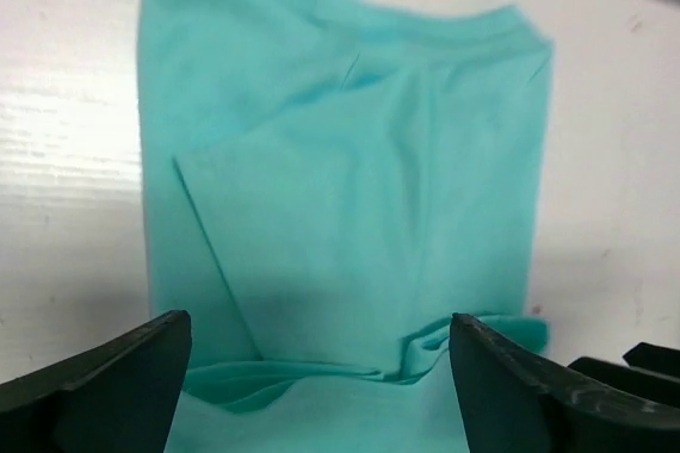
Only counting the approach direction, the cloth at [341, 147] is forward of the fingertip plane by 12.3 centimetres.
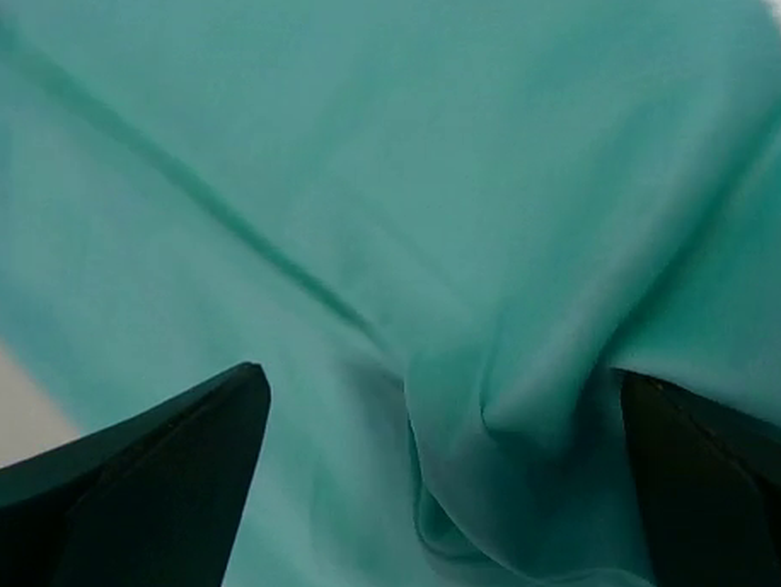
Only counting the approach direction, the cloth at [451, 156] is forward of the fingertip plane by 4.4 centimetres.
